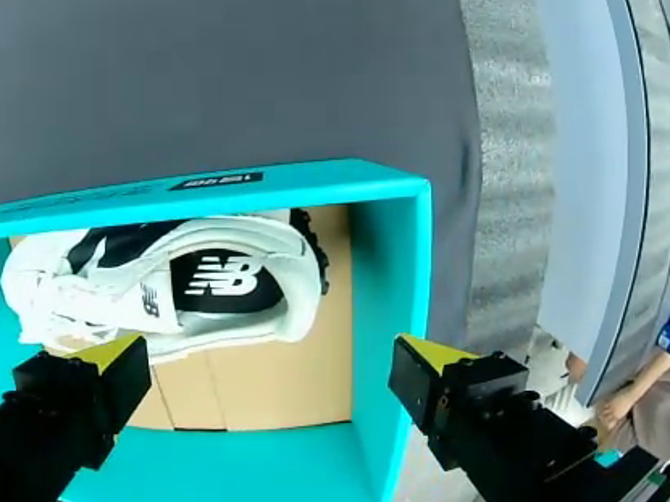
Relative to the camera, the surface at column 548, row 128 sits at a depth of 319 millimeters.
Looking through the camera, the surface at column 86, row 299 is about 180 millimeters away.
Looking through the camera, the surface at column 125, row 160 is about 243 millimeters away.
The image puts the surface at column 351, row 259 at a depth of 306 millimeters.
